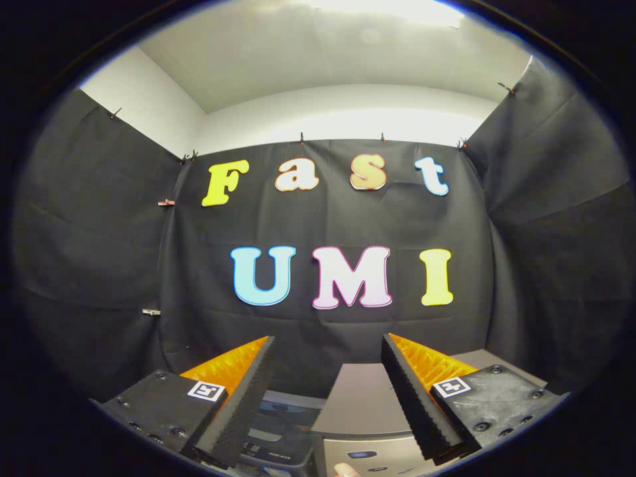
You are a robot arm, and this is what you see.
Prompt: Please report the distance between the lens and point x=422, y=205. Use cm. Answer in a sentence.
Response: Seen from the camera, point x=422, y=205 lies at a depth of 101.6 cm.

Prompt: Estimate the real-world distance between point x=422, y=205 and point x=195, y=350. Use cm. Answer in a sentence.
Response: The segment joining point x=422, y=205 and point x=195, y=350 has a length of 146.5 cm.

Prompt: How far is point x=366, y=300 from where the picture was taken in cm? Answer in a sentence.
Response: From the viewpoint of this photo, point x=366, y=300 is 88.8 cm away.

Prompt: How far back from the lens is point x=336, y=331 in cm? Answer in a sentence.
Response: The z-distance from the camera to point x=336, y=331 is 85.0 cm.

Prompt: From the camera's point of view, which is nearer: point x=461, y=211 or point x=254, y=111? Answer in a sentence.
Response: Between point x=461, y=211 and point x=254, y=111, the lens is nearest to point x=461, y=211.

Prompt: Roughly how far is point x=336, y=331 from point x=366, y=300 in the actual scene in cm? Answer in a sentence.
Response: Between point x=336, y=331 and point x=366, y=300, the distance is 20.2 cm.

